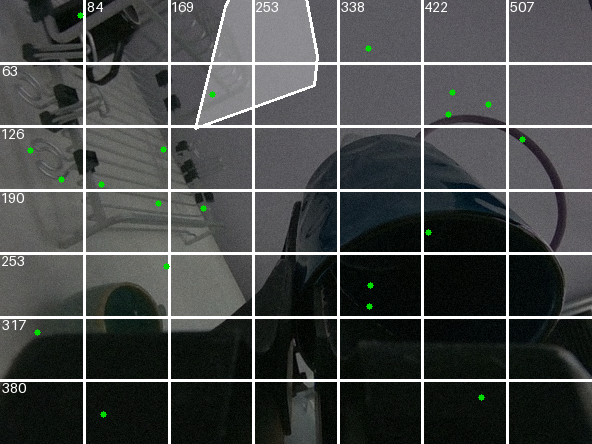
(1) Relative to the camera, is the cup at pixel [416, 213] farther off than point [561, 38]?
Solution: Nope
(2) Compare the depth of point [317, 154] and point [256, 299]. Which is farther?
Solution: point [317, 154]
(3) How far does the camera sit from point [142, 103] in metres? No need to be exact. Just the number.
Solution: 0.79
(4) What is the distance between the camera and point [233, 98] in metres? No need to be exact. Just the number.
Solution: 0.83
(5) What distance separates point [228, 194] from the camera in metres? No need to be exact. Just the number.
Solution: 0.88
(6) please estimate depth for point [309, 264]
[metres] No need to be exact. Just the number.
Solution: 0.11
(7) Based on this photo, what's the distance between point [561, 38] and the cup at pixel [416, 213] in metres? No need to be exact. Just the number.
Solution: 0.86
